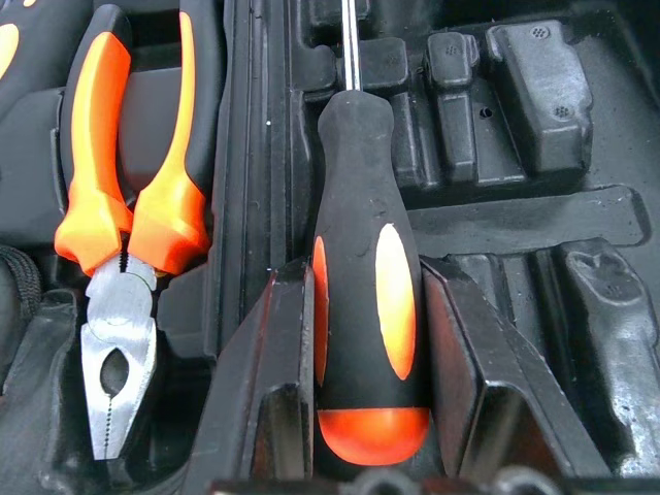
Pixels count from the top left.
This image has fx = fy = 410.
Question: From this vantage point, how far off is point (406, 268)? Answer in centimeters.
Answer: 7.8

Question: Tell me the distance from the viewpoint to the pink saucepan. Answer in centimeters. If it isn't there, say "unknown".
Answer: unknown

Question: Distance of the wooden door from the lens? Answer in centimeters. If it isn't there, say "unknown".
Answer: unknown

Question: Give a pixel on a black-and-orange screwdriver, and its distance along the optical axis in centimeters. If it isn't there, say "unknown".
Answer: (371, 300), 7.4 cm

Question: please estimate depth for point (506, 51)
Answer in centimeters.
Answer: 12.0

